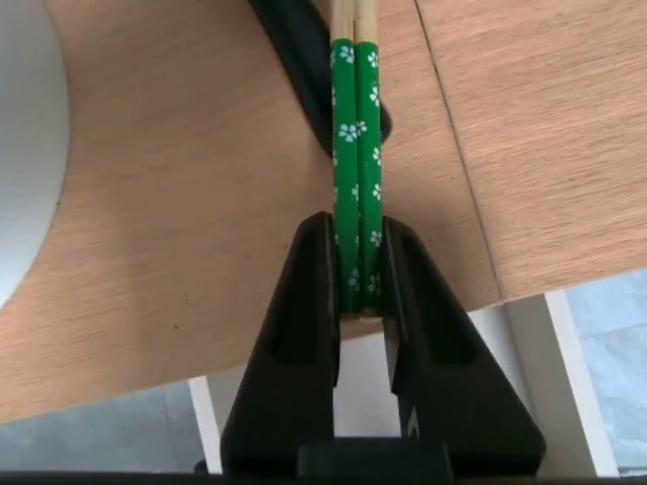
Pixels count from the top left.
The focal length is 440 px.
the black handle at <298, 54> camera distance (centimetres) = 15.2
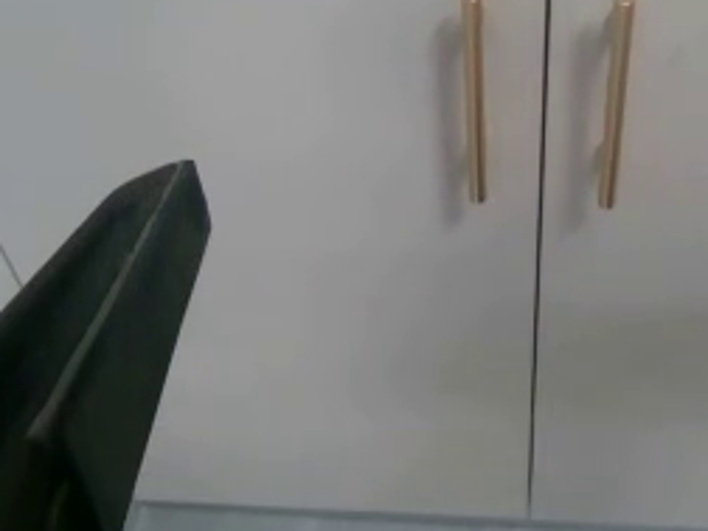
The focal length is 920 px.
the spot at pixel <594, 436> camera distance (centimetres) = 77.3
